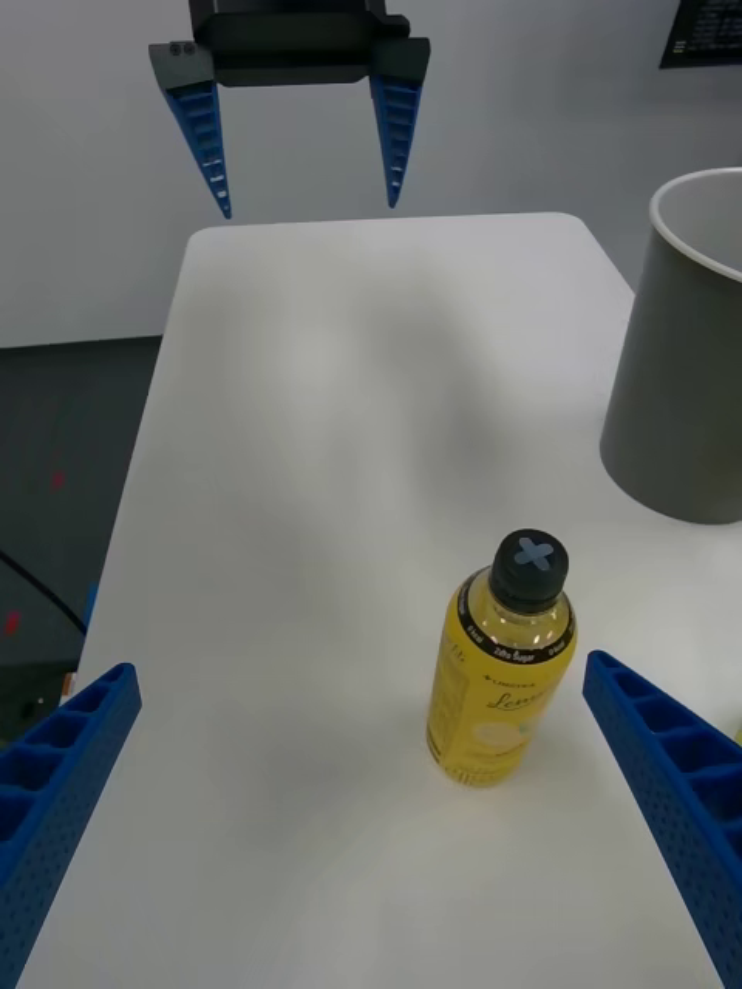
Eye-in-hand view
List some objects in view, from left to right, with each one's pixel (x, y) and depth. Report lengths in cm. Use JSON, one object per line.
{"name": "yellow lemonade bottle", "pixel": [509, 638], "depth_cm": 27.0}
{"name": "gray bucket", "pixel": [671, 438], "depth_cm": 48.3}

